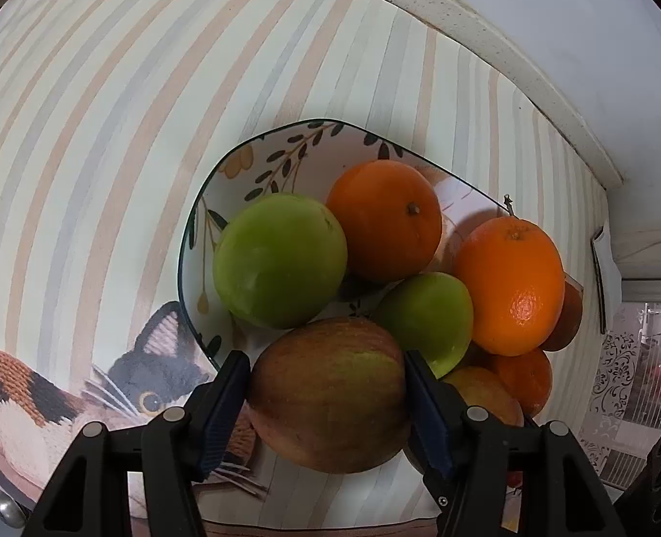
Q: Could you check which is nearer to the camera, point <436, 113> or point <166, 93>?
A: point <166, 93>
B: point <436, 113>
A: A
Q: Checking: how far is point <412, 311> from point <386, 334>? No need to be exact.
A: 0.03 m
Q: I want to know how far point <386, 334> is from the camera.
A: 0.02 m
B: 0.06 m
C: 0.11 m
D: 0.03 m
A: C
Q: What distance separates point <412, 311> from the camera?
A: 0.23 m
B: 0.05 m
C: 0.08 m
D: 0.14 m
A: D
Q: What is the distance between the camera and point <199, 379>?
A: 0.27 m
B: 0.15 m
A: B
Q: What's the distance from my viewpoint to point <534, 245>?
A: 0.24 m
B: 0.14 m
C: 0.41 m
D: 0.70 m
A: B
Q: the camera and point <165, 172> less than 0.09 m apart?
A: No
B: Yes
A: A
